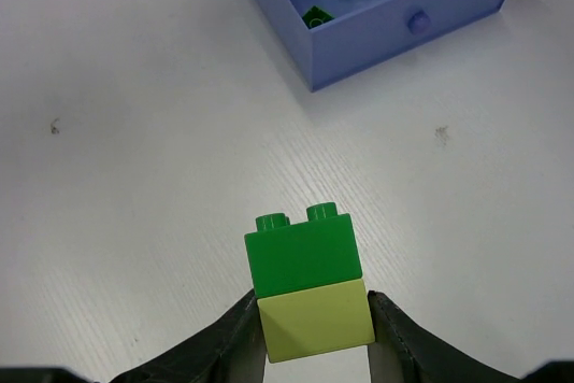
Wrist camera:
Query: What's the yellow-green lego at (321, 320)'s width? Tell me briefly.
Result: The true width of the yellow-green lego at (321, 320) is 0.7 inches.
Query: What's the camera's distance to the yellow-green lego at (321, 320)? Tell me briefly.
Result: The estimated depth of the yellow-green lego at (321, 320) from the camera is 4.8 inches.
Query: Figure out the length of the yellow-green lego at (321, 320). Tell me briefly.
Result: Taking its longest dimension, the yellow-green lego at (321, 320) measures about 1.2 inches.
